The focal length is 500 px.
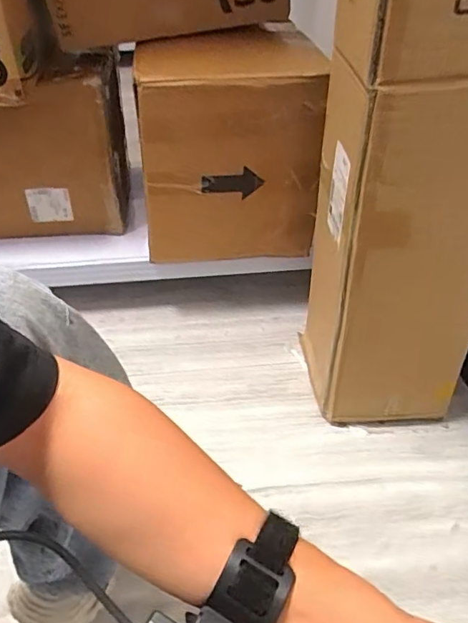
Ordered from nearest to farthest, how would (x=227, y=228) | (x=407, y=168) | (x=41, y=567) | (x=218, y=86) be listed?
(x=41, y=567)
(x=407, y=168)
(x=218, y=86)
(x=227, y=228)

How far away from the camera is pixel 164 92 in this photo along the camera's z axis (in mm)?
718

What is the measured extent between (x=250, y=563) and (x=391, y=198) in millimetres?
449

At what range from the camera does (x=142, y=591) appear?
25.41 inches

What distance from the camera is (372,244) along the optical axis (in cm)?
62.7

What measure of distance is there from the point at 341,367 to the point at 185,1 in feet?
2.24

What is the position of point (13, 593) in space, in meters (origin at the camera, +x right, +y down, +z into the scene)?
(-0.264, 0.337, 0.610)

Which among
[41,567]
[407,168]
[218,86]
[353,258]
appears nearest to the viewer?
[41,567]

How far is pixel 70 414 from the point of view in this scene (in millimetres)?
290

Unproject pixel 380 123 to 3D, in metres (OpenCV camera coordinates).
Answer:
(0.155, -0.201, 0.531)

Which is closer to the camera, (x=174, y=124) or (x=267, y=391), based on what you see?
(x=174, y=124)

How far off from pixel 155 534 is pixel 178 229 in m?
0.66

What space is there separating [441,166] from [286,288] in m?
0.57

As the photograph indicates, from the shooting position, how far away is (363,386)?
2.603 feet

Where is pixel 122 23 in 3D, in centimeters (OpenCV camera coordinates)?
(-23.0, -59.5, 99.1)

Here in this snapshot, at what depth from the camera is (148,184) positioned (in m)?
0.82

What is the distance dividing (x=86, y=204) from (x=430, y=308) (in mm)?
637

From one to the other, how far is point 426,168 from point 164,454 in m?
0.44

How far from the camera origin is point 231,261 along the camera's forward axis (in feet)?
3.12

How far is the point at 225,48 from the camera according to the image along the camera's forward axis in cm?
75.8

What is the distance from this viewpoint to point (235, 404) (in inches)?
34.62

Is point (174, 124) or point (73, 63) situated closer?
point (174, 124)

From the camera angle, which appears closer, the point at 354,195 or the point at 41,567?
the point at 41,567
